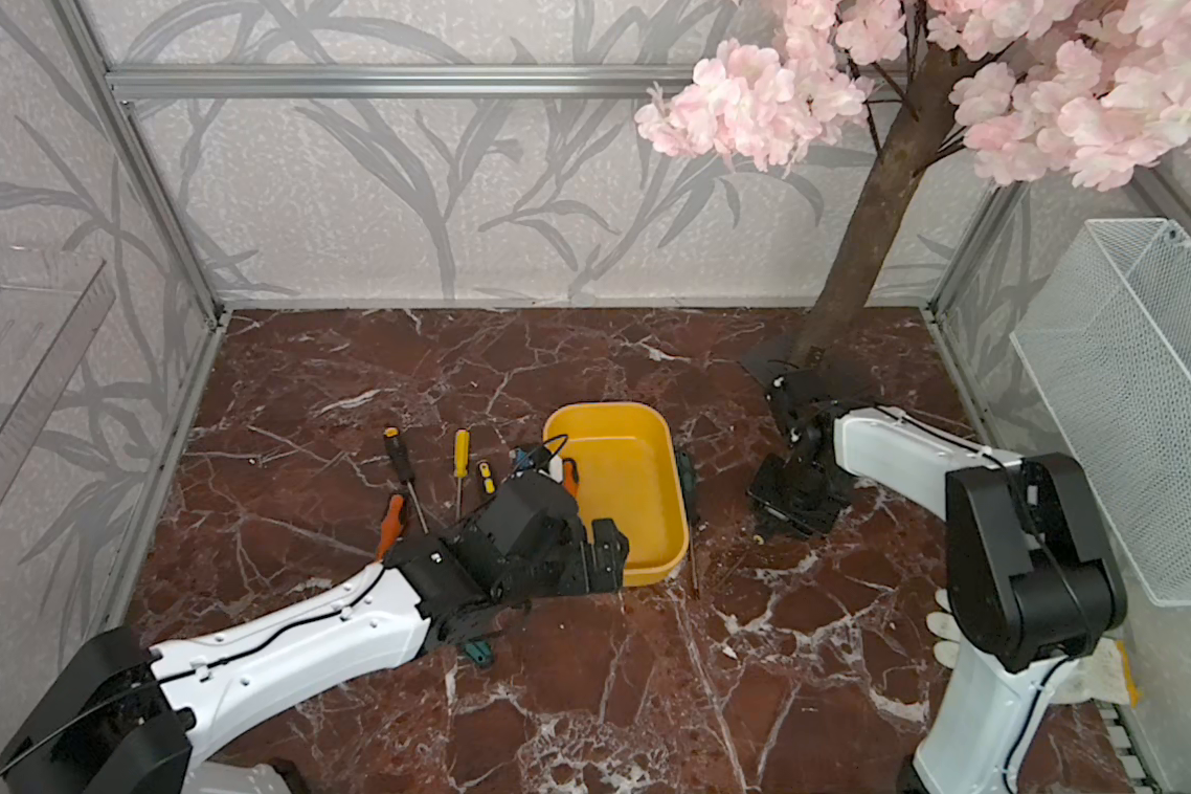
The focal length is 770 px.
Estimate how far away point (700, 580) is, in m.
0.93
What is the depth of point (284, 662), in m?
0.48
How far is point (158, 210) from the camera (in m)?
1.08
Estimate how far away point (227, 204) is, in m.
1.12
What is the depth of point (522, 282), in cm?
123.9
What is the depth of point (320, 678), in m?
0.51
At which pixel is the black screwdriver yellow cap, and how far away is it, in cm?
(392, 440), 104.7 cm
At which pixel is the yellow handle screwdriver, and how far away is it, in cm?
(462, 444), 104.8 cm
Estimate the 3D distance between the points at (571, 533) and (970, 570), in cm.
33.0
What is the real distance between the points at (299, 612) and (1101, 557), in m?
0.54
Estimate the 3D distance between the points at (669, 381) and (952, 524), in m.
0.60
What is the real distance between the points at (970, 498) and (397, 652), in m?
0.41
